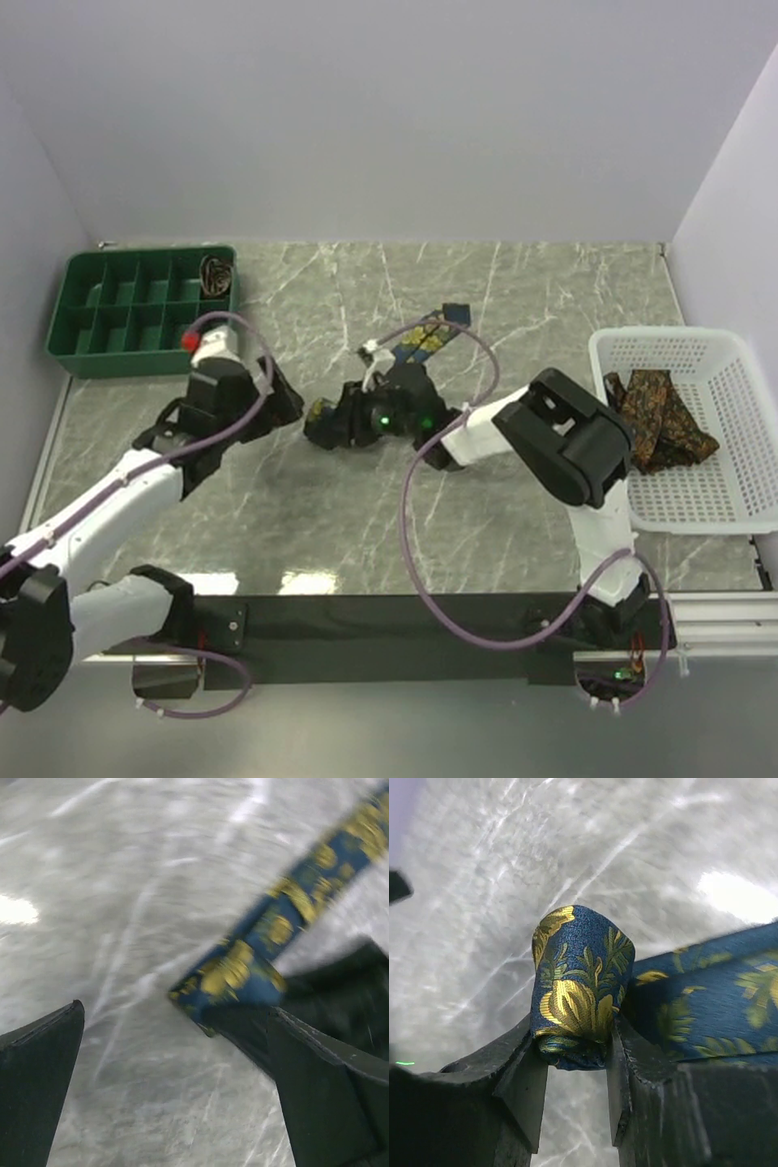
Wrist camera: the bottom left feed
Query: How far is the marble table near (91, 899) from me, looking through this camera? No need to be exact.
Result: 9 inches.
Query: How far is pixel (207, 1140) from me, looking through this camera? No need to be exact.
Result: 11 inches.
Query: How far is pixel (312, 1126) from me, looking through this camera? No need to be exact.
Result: 4 inches.
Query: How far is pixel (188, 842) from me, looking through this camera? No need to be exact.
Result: 10 inches.
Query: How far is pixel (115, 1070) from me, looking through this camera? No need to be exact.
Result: 9 inches.
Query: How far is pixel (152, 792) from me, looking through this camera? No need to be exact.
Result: 9 inches.
